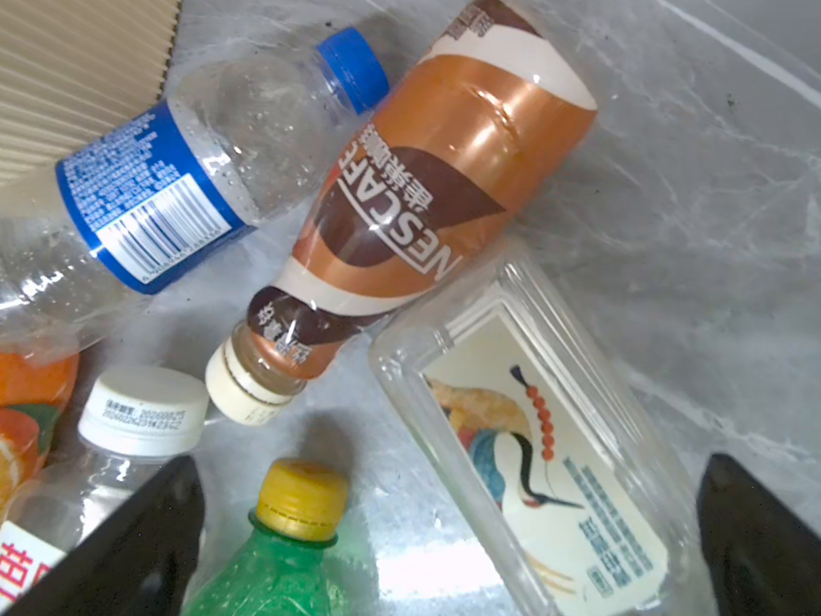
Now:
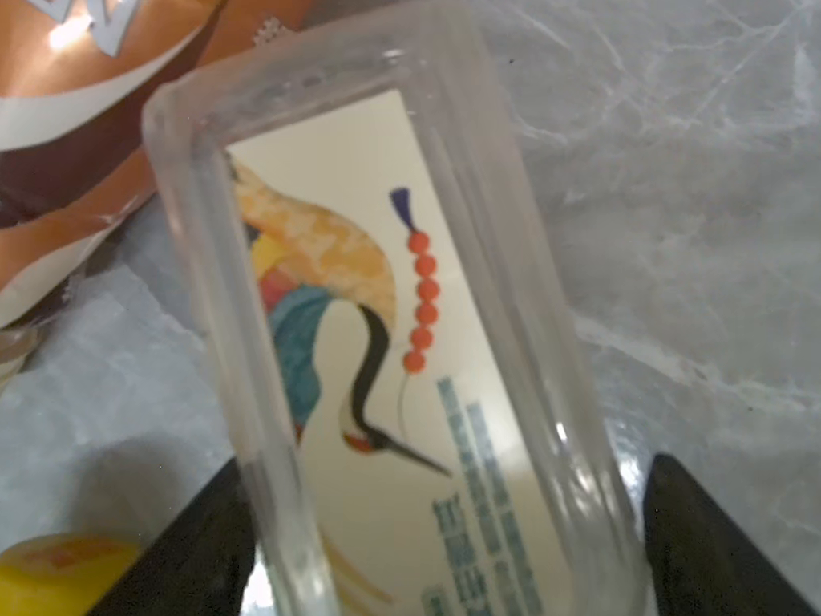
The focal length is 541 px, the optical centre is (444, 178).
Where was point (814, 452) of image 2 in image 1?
[802, 494]
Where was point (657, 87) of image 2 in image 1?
[701, 218]
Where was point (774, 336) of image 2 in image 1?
[777, 405]
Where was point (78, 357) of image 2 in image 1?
hidden
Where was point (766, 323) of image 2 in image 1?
[771, 395]
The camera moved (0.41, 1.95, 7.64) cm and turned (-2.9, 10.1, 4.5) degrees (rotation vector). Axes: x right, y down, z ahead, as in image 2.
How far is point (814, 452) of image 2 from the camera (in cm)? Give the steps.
Same point in image 1: (802, 494)
Lens distortion: small, but non-square pixels can throw off triangulation
Depth by eye ≈ 13.4 cm
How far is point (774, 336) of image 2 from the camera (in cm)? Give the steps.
Same point in image 1: (777, 405)
Lens distortion: small, but non-square pixels can throw off triangulation
Depth by eye ≈ 13.7 cm
